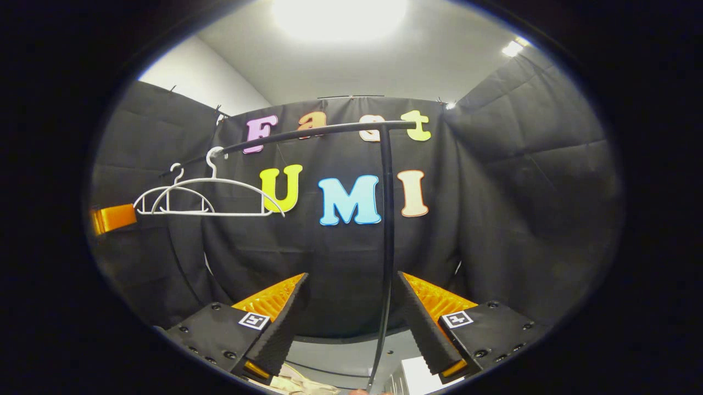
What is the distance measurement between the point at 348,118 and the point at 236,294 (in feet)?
5.20

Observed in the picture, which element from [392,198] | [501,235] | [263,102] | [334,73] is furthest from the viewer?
[263,102]

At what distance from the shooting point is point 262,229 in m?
0.94

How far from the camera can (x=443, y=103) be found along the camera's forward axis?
98.8 centimetres

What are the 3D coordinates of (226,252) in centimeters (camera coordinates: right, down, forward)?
(-84.3, 38.6, 89.1)

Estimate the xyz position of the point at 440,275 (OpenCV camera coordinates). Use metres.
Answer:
(0.547, 0.529, 0.911)

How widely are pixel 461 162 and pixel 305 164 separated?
937 millimetres

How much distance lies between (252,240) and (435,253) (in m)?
1.10

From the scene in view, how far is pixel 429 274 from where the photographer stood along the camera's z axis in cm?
92.0

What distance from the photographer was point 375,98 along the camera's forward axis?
1.06 meters

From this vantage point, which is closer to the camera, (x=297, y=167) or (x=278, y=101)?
(x=297, y=167)

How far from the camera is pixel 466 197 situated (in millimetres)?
819

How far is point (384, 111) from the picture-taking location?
1.04 meters

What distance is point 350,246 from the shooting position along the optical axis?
3.067 ft

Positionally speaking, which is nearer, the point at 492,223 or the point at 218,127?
the point at 492,223

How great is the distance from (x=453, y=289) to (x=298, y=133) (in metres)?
1.22

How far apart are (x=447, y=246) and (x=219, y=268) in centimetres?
149.1

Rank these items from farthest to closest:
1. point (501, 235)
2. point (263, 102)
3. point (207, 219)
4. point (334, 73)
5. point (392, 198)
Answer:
point (263, 102) → point (334, 73) → point (207, 219) → point (501, 235) → point (392, 198)

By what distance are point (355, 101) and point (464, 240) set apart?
1.24 metres

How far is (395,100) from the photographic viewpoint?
1.04 meters

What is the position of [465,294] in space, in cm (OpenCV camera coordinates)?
(64.1, 60.4, 71.3)

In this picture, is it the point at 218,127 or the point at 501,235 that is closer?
the point at 501,235

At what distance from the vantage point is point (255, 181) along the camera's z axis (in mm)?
989
